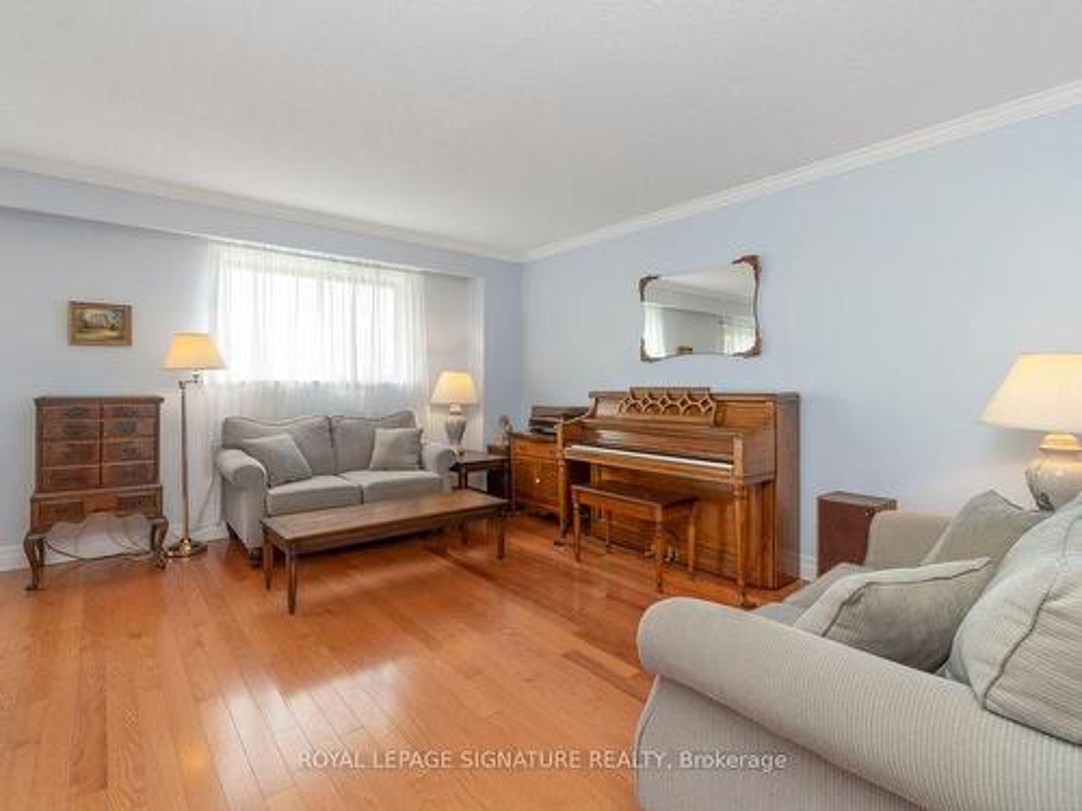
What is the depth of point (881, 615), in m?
1.104
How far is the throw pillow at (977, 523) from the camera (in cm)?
157.9
